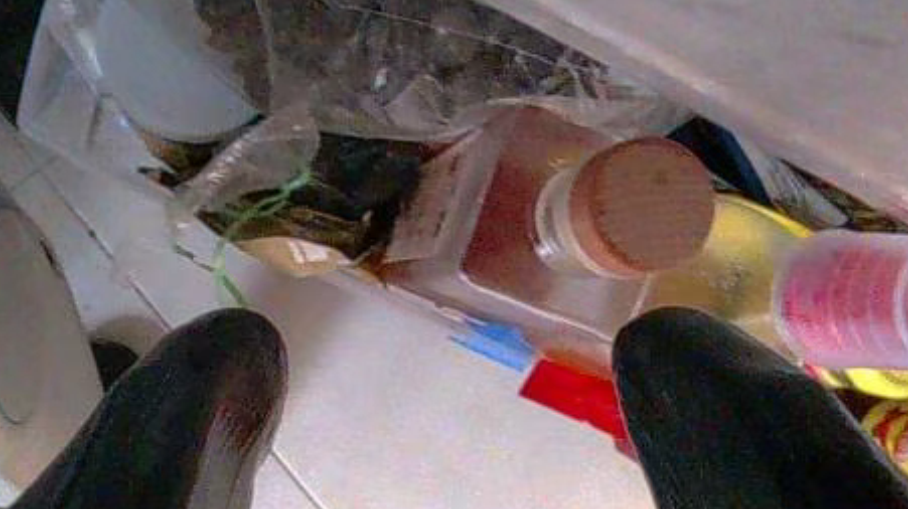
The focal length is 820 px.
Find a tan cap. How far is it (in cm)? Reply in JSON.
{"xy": [643, 194], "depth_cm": 19.0}
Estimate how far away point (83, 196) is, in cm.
60.9
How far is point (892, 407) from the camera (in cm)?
29.5
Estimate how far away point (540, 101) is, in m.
0.22
